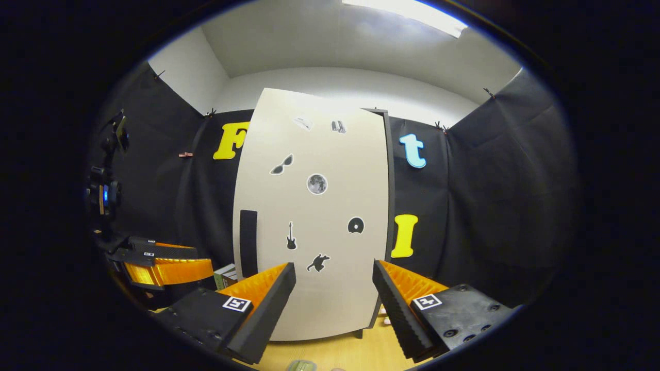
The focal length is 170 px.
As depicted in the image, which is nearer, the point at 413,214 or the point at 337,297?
the point at 337,297

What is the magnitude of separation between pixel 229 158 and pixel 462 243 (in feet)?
5.17

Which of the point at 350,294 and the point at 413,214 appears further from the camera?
the point at 413,214

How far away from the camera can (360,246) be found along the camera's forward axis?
0.37 m

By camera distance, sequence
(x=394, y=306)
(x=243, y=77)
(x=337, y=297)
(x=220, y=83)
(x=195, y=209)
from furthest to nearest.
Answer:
(x=243, y=77) → (x=220, y=83) → (x=195, y=209) → (x=337, y=297) → (x=394, y=306)

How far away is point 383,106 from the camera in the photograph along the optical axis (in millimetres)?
1306

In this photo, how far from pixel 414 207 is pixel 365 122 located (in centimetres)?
69.6

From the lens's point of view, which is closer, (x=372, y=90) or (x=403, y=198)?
(x=403, y=198)

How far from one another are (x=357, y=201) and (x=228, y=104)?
172.2 cm

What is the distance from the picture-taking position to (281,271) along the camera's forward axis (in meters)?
0.12

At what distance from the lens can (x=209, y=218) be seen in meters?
0.81

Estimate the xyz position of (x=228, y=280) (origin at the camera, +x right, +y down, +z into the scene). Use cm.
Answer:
(-37.3, 36.9, 42.2)

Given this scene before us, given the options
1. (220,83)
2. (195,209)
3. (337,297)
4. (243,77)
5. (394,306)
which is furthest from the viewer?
(243,77)

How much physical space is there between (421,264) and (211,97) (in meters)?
2.45

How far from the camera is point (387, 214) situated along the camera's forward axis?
1.267 ft

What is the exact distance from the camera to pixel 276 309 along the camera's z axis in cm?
7.8

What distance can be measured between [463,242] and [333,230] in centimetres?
90.1

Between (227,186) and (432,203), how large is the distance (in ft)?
4.18

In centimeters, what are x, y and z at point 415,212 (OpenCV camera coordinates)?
(50.3, 15.4, 88.2)

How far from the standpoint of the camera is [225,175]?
2.839 ft

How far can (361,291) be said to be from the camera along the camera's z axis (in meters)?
0.34

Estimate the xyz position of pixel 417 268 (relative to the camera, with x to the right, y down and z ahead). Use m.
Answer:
(0.550, 0.566, 0.833)

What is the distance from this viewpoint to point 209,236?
78.9cm
